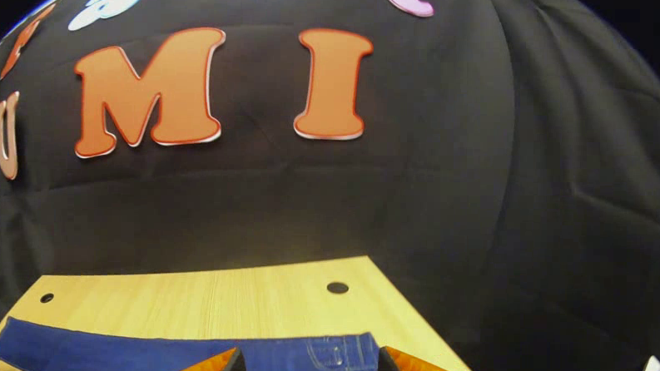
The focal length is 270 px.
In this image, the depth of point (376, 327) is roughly 0.43 m.
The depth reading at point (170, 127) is 0.45 m.
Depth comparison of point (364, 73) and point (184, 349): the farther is point (364, 73).
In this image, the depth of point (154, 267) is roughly 0.56 m.
